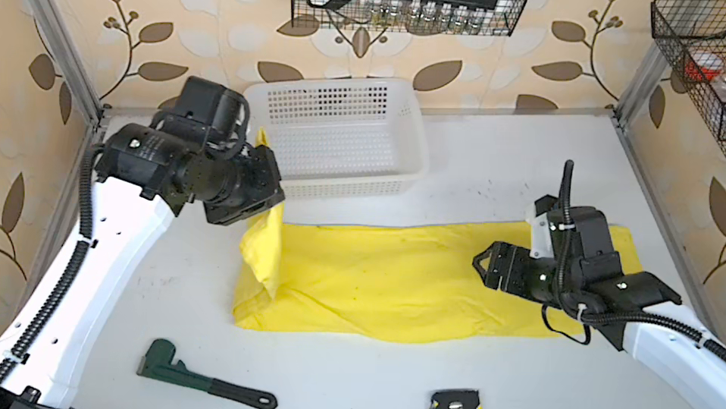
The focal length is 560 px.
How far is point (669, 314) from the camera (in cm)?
56.1
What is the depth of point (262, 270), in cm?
72.5
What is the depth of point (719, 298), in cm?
100.4
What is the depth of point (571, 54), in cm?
114.4
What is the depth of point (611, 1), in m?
1.053
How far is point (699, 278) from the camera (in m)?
1.030
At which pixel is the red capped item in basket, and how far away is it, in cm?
(702, 65), 82.4 cm
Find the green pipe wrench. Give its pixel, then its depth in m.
(161, 361), 0.867 m
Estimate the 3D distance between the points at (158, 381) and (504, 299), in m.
0.569
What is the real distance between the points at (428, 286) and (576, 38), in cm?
59.1
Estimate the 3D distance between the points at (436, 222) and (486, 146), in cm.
24.8
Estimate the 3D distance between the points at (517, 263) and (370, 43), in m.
0.564
